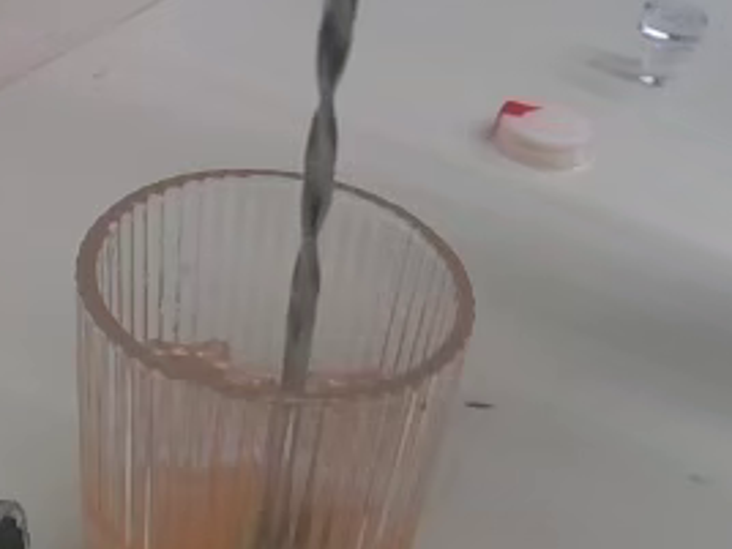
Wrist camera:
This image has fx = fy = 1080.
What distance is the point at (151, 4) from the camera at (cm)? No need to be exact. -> 50 centimeters.
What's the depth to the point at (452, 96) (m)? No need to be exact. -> 0.47 meters.
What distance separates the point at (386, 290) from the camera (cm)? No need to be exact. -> 21 centimeters.
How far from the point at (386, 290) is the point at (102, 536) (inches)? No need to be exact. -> 3 inches.
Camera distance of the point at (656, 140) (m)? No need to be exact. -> 0.46 meters.
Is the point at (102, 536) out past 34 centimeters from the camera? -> No.
